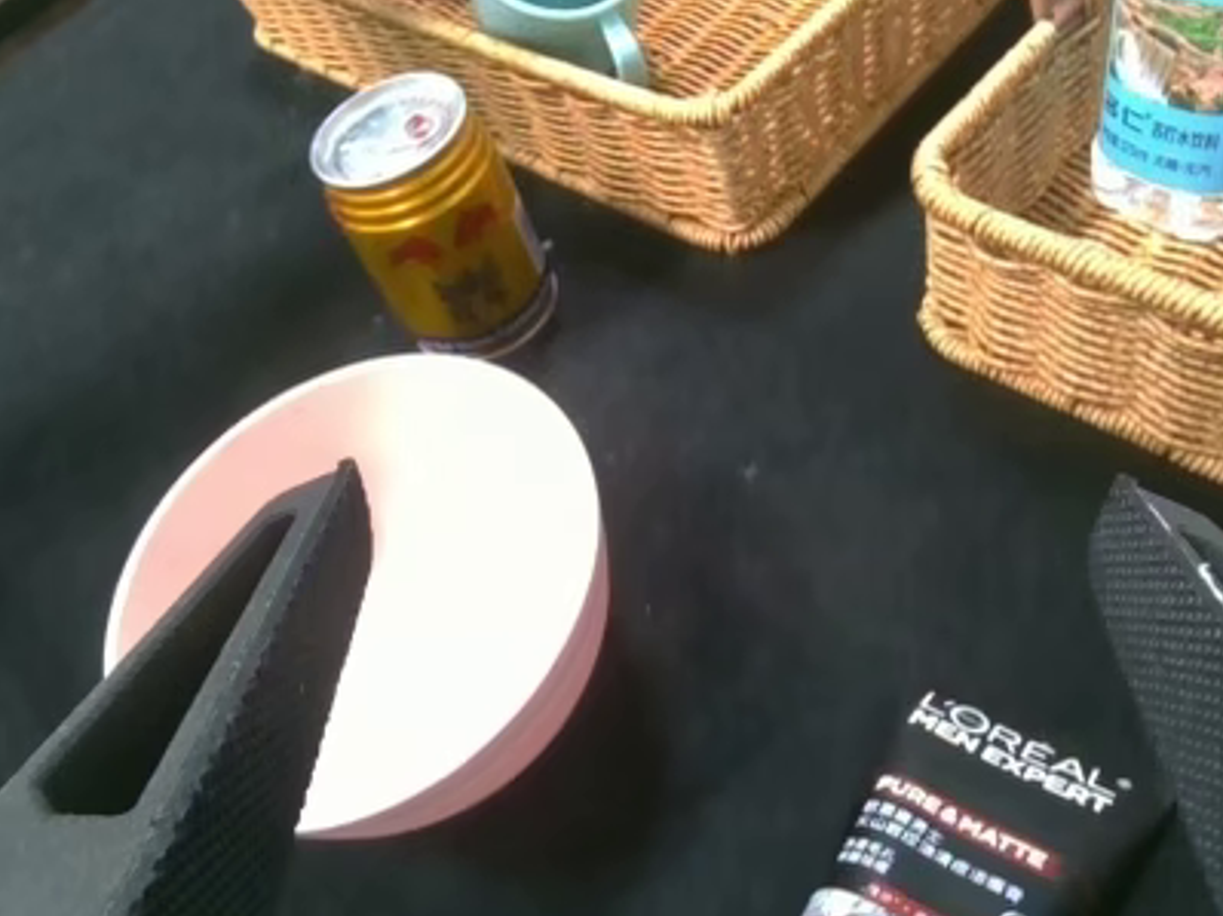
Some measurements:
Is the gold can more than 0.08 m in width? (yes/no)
No.

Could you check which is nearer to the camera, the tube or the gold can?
The tube.

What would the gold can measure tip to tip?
0.107 m.

